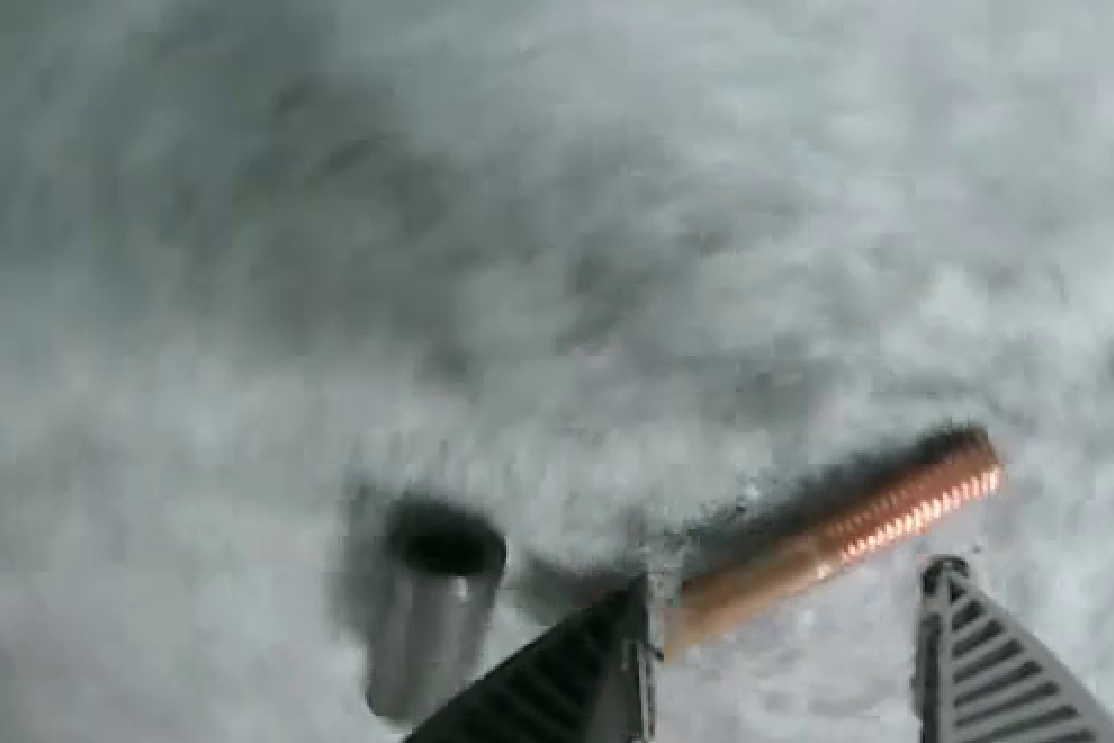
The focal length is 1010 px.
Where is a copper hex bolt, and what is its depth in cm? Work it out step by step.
Position in the image: (728, 597)
Opposite edges: (669, 629), (995, 455)
Apparent size = sqrt((995 - 669)^2 + (629 - 455)^2) = 370 px
Physical size ≈ 6.6 cm
Depth = focal length * physical size / apparent size = 1010 * 6.6 / 370 = 18.0 cm
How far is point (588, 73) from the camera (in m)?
0.145
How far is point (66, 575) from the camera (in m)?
0.192
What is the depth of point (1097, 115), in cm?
14.5
